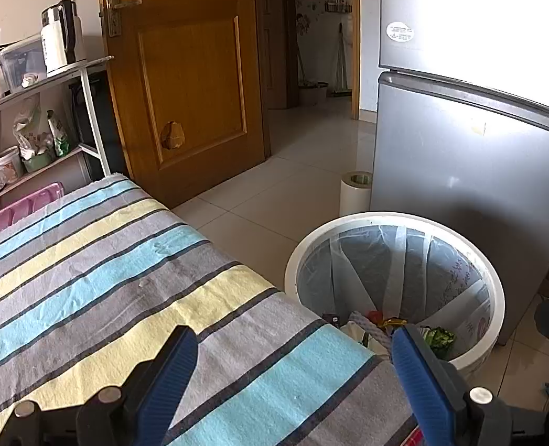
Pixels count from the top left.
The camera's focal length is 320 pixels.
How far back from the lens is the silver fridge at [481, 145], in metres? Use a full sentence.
The silver fridge at [481, 145] has a depth from the camera of 0.514 meters.

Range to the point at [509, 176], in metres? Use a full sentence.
The distance between the lens and the point at [509, 176] is 0.493 meters.

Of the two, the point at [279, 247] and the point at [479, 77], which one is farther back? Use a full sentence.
For the point at [279, 247] versus the point at [479, 77], the deeper object is the point at [279, 247].

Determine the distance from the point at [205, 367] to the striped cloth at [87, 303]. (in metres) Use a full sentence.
Measured point to point, the point at [205, 367] and the striped cloth at [87, 303] are 0.142 meters apart.

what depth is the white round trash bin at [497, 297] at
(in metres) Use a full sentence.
The white round trash bin at [497, 297] is at a depth of 0.271 meters.

